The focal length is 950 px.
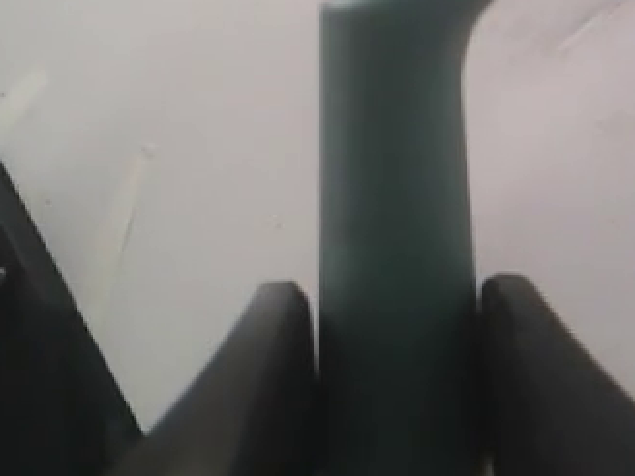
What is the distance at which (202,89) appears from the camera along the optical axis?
414 mm

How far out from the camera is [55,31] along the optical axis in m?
0.483

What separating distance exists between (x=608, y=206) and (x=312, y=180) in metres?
0.118

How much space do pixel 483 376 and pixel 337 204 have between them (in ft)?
0.083

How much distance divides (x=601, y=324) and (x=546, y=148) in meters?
0.061

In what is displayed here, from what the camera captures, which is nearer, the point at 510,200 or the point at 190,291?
the point at 510,200

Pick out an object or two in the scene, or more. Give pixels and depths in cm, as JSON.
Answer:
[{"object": "handle", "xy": [399, 327], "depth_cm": 10.6}]

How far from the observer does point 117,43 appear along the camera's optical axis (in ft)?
1.485

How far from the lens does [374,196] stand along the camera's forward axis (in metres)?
0.108

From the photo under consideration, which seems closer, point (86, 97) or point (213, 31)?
point (213, 31)

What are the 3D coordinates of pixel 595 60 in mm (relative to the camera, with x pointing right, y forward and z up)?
(93, 311, 59)

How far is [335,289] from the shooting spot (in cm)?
11.0

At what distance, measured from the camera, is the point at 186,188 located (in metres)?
0.408

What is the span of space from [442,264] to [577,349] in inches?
0.73

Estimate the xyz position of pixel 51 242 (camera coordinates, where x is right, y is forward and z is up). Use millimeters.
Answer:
(-122, 452, -1)

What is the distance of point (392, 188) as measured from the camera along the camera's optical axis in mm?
108

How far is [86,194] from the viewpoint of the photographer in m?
0.444

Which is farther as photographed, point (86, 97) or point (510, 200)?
point (86, 97)
